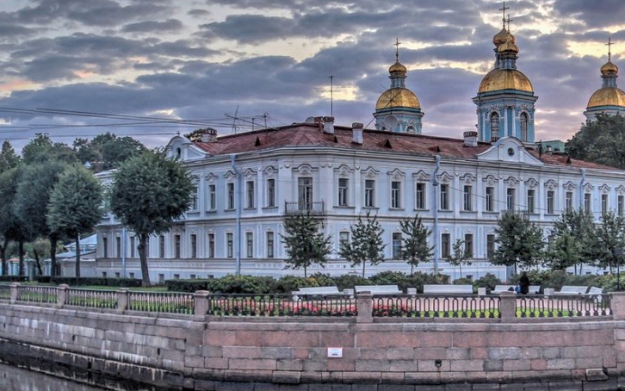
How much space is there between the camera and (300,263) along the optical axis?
49431 mm

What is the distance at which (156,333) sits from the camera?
1274 inches

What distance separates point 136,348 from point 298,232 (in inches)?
652

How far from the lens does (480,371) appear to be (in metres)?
28.9

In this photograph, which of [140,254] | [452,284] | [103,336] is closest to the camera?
[103,336]

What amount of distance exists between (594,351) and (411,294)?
7.11 meters

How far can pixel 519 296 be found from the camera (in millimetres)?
29354

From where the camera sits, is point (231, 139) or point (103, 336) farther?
point (231, 139)

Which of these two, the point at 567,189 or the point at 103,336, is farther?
the point at 567,189

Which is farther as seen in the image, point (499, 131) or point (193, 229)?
point (499, 131)

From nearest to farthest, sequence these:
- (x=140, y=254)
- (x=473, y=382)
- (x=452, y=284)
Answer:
1. (x=473, y=382)
2. (x=452, y=284)
3. (x=140, y=254)

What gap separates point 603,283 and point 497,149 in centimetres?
2139

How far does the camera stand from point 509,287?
45.1 meters

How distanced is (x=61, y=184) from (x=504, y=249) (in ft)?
96.4

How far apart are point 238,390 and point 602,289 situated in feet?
55.1

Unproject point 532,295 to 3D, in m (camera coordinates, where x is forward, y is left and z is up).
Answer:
(29.96, -6.32, -2.89)

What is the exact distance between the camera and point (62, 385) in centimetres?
3447

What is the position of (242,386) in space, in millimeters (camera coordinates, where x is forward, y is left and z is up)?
(29554, 1999, -5430)

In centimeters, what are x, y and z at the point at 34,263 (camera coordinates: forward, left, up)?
(7883, 2092, -511)

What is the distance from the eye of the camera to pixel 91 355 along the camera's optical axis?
36.0 meters

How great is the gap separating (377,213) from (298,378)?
2783 cm

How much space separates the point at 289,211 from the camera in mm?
54263

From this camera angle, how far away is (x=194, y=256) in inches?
2403
